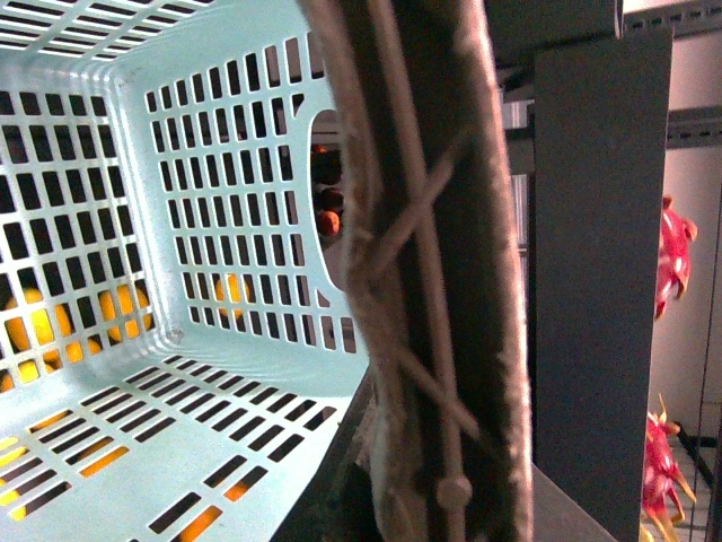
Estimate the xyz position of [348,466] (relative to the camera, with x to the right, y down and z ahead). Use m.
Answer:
(-0.002, 0.031, 0.073)

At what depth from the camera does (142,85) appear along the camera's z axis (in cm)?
31.1

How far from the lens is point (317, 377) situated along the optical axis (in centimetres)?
30.8

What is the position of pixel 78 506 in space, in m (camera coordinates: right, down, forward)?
(-0.142, 0.116, 0.225)

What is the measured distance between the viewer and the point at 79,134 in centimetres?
30.1

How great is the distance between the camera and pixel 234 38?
0.27m

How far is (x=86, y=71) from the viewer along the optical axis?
0.971 ft

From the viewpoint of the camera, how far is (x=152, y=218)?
0.34 m

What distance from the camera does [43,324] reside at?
11.37 inches

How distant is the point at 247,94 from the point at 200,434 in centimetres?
21.2

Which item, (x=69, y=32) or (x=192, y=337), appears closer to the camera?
(x=69, y=32)

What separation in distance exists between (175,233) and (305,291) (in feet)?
0.38

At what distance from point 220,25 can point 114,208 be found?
14.7 centimetres

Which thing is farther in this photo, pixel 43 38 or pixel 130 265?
pixel 130 265

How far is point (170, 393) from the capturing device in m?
0.31

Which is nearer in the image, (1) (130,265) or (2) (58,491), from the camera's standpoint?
(2) (58,491)

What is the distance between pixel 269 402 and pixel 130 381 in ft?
0.36
